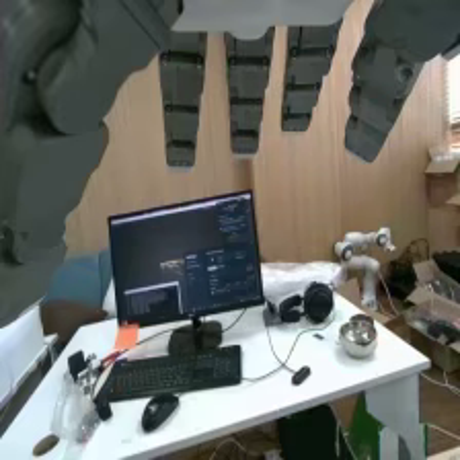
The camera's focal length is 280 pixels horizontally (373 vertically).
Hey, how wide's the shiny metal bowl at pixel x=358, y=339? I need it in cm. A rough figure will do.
about 11 cm
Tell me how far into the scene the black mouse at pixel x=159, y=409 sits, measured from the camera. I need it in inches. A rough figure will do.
about 28 in
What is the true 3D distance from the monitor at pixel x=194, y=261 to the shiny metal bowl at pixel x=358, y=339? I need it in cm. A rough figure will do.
about 57 cm
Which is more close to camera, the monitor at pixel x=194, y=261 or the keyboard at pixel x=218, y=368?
the keyboard
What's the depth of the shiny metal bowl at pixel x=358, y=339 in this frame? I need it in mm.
about 841 mm
